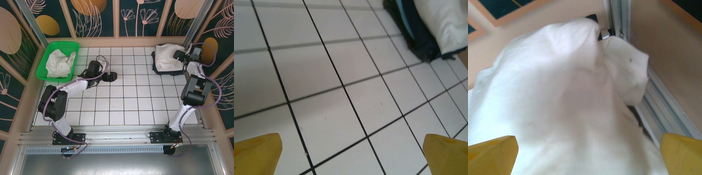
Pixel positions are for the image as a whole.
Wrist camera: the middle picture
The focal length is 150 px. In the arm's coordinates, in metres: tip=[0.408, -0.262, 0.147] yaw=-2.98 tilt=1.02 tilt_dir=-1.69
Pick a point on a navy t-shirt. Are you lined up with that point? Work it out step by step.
Navy t-shirt: at (417, 36)
Going straight down, the gripper lands at: (311, 154)
Error right in the picture: about 0.225 m
Error up in the picture: about 0.286 m
Picture right, in the arm's axes = (cos(yaw), sin(yaw)) = (cos(-2.98), sin(-2.98)) = (-0.987, -0.161)
Picture up, in the arm's axes = (-sin(yaw), cos(yaw)) = (0.161, -0.987)
Move = error right * picture right + error up * picture up = 0.225 * (-0.987, -0.161) + 0.286 * (0.161, -0.987) = (-0.176, -0.319) m
Goal = tip + move = (0.408, -0.262) + (-0.176, -0.319) = (0.232, -0.581) m
Distance to move = sqrt((-0.176)^2 + (-0.319)^2) = 0.364 m
Lined up (within 0.02 m)? 0.364 >= 0.02, so no
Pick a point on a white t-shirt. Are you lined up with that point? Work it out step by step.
White t-shirt: at (444, 20)
Going straight down, the gripper lands at: (311, 154)
Error right in the picture: about 0.249 m
Error up in the picture: about 0.289 m
Picture right, in the arm's axes = (cos(yaw), sin(yaw)) = (cos(-2.98), sin(-2.98)) = (-0.987, -0.161)
Picture up, in the arm's axes = (-sin(yaw), cos(yaw)) = (0.161, -0.987)
Move = error right * picture right + error up * picture up = 0.249 * (-0.987, -0.161) + 0.289 * (0.161, -0.987) = (-0.199, -0.325) m
Goal = tip + move = (0.408, -0.262) + (-0.199, -0.325) = (0.209, -0.587) m
Distance to move = sqrt((-0.199)^2 + (-0.325)^2) = 0.381 m
Lined up (within 0.02 m)? 0.381 >= 0.02, so no
